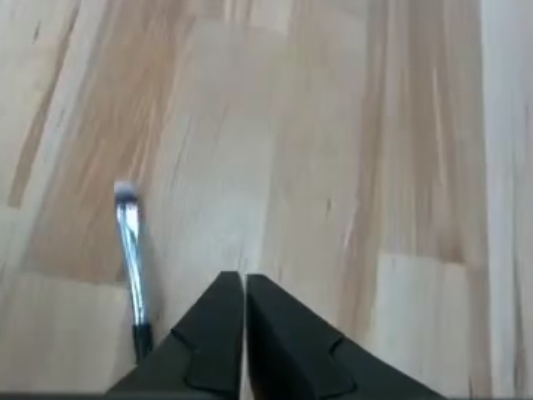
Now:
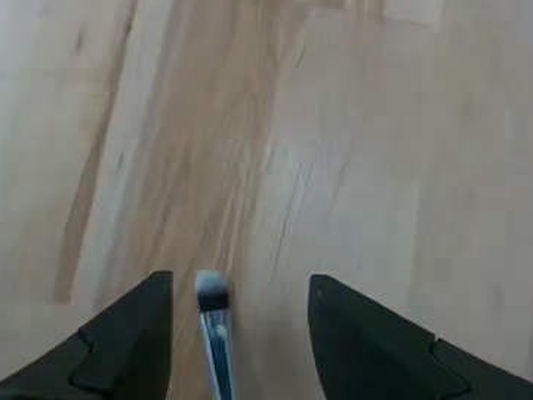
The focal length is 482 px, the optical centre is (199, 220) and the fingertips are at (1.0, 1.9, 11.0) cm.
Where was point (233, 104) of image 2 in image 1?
[144, 78]
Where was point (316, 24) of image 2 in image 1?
[203, 29]
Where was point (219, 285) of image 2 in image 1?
[132, 191]
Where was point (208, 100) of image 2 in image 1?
[126, 75]
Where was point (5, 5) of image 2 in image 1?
out of view
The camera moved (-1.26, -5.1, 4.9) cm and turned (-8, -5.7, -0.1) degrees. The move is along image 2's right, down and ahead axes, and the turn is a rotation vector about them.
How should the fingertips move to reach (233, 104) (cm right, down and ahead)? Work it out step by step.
Match in image 1: (144, 78)
Lens distortion: small
Without the rotation = (144, 78) rotated by (8, 5.7, 0.1) degrees = (191, 2)
Disparity in y = 2 - 104 = -102 px
Pixels from centre = 2 - 220 = -218 px
Depth = (focal length · move down - pixels from centre · move ahead) / disparity = (482 · (-5.1) - (-218) · 4.9) / (-102) = (-2458.2 - (-1068.2)) / (-102) = -1390 / (-102) = 13.6 cm
Right of the camera = (x - centre x) · depth / focal length = (233 - 199) · 13.6 / 482 = 1.0 cm
Down from the camera = (y - centre y) · depth / focal length = (104 - 220) · 13.6 / 482 = -3.3 cm
From the fingertips = (right, down, depth) - fingertips = (1.0, -3.3, 13.6) - (1.0, 1.9, 11.0) = (0.0, -5.2, 2.6) cm
If I closed now, would that point be between the fingertips? no
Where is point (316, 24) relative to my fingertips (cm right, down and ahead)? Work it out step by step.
Match in image 1: (203, 29)
Lens distortion: small
Without the rotation = (203, 29) rotated by (8, 5.7, 0.1) degrees = (254, -55)
Disparity in y = -55 - 24 = -79 px
Pixels from centre = -55 - 220 = -275 px
Depth = (focal length · move down - pixels from centre · move ahead) / disparity = (482 · (-5.1) - (-275) · 4.9) / (-79) = (-2458.2 - (-1347.5)) / (-79) = -1110.7 / (-79) = 14.1 cm
Right of the camera = (x - centre x) · depth / focal length = (316 - 199) · 14.1 / 482 = 3.4 cm
Down from the camera = (y - centre y) · depth / focal length = (24 - 220) · 14.1 / 482 = -5.7 cm
From the fingertips = (right, down, depth) - fingertips = (3.4, -5.7, 14.1) - (1.0, 1.9, 11.0) = (2.4, -7.6, 3.1) cm
If I closed now, would that point be between the fingertips? no
